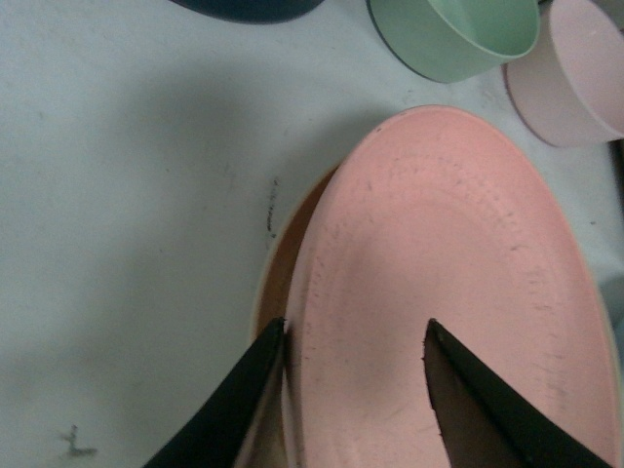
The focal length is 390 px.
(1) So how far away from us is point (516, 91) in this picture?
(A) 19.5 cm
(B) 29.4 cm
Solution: B
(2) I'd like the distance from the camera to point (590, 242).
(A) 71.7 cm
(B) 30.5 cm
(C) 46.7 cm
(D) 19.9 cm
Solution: B
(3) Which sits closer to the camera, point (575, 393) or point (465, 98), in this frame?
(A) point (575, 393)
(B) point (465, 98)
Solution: A
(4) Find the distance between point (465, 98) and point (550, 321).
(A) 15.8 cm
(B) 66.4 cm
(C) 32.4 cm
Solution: A
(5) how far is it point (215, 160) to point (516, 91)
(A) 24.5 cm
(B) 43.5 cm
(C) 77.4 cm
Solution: A
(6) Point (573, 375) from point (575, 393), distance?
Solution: 0.9 cm.
